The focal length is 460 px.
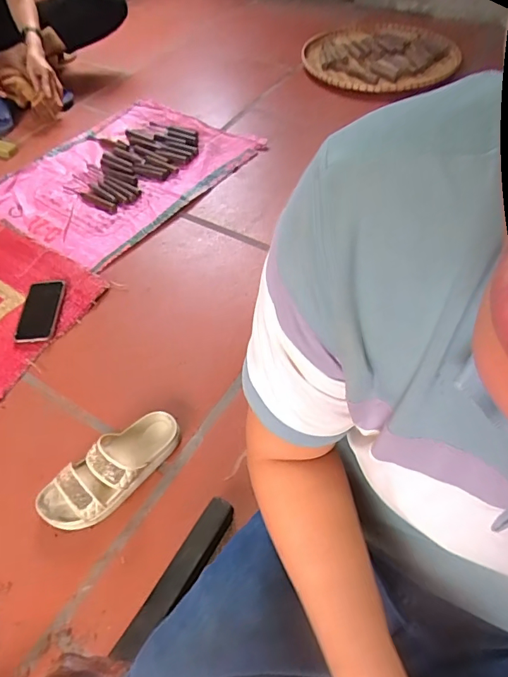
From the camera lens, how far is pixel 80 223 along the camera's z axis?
1.064 meters

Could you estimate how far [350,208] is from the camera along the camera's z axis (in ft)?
0.643

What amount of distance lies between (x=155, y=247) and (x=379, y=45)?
1063mm

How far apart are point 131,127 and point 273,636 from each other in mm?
1307

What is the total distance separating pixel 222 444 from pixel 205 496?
8.3 centimetres

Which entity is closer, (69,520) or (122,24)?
(69,520)

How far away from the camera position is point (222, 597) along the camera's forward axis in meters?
0.367

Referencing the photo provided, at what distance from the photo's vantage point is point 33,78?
1334 mm

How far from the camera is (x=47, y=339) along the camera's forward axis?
34.08 inches

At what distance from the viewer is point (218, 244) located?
3.291 ft

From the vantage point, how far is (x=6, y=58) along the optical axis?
4.308ft

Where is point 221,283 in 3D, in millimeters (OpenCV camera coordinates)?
(-67, -114, 943)

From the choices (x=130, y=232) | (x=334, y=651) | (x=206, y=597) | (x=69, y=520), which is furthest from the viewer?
(x=130, y=232)

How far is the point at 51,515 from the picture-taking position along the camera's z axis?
65.9cm

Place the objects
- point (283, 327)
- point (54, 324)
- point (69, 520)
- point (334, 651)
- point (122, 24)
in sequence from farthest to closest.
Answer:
1. point (122, 24)
2. point (54, 324)
3. point (69, 520)
4. point (334, 651)
5. point (283, 327)

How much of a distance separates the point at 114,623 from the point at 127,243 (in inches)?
28.48

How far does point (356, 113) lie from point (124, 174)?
687mm

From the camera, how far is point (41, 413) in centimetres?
78.3

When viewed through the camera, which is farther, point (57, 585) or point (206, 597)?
point (57, 585)

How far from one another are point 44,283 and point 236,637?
82.1 centimetres

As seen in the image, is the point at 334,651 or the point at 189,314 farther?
the point at 189,314

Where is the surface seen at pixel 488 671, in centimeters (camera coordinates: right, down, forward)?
(19.3, 27.4, 37.5)

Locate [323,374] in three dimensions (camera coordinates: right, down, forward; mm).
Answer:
(39, 20, 260)
